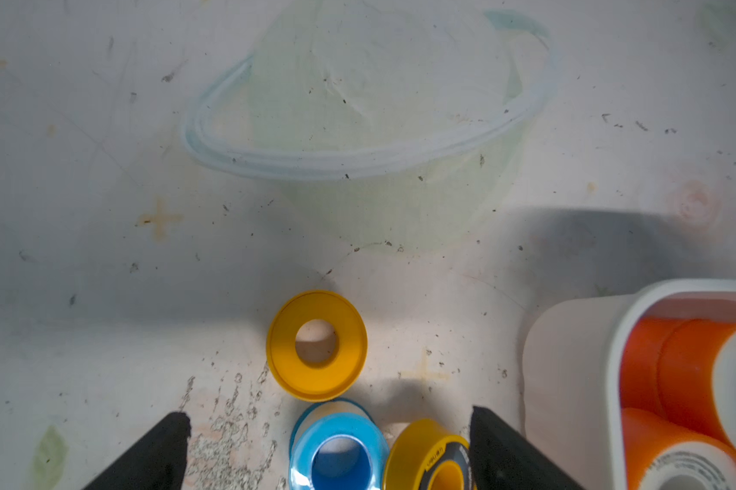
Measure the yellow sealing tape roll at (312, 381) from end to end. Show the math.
Physical size ≈ 5.6 cm
Endpoints: (278, 312), (356, 379)
Apparent size = √((356 - 278)² + (379 - 312)²) = 103 px
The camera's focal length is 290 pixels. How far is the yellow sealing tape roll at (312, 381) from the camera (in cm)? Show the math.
Distance = focal length × physical size / apparent size = 290 × 5.6 / 103 = 15.8 cm
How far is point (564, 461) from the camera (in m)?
0.152
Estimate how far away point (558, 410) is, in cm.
15.6
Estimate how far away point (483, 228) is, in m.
0.198
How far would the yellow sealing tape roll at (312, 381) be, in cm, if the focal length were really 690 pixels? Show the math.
Distance = focal length × physical size / apparent size = 690 × 5.6 / 103 = 37.5 cm
